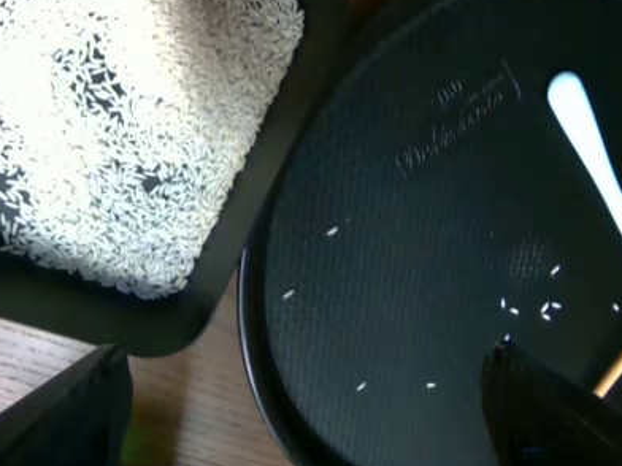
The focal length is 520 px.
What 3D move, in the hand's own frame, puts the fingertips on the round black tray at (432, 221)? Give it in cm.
Right: 7cm, down: 7cm, forward: 18cm
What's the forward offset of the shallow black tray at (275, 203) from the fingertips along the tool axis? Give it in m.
0.16m
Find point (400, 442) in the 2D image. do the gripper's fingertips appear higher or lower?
Higher
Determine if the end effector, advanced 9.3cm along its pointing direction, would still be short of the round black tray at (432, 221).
Yes
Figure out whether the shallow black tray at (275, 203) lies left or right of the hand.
Left
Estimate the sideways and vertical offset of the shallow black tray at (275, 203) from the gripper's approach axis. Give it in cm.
Left: 2cm, down: 5cm
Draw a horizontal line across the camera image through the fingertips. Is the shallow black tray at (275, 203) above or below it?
Above
